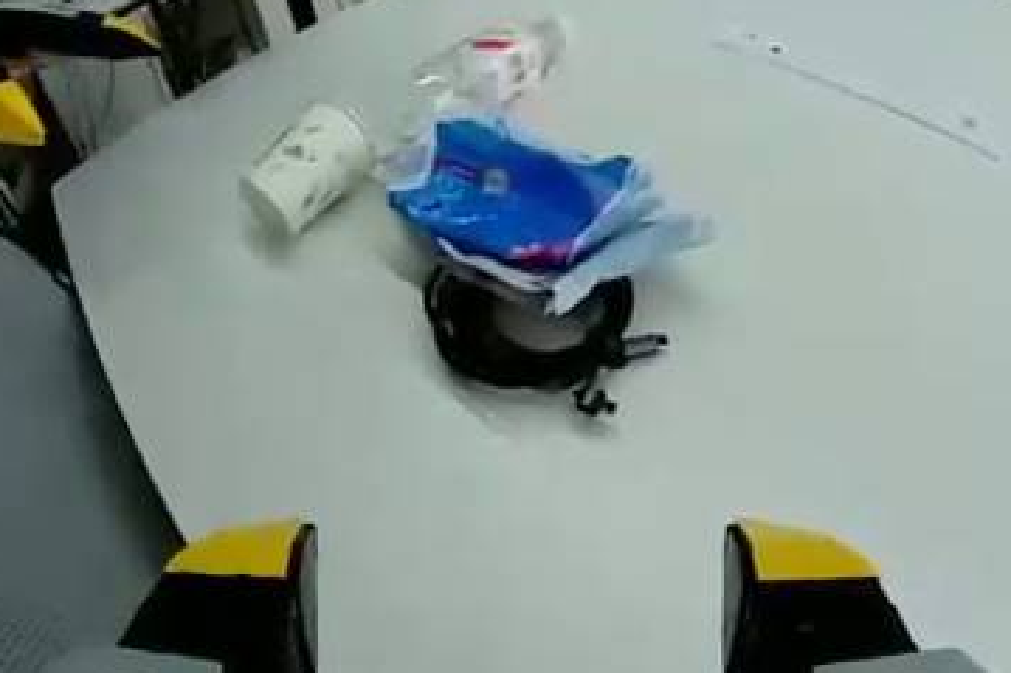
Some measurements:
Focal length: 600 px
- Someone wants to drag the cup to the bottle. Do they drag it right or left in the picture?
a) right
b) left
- a)
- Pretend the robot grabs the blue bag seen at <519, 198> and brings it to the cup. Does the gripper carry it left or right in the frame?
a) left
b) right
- a)
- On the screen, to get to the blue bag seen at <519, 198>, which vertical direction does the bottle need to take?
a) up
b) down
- b)
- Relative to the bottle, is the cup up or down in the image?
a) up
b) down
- b)
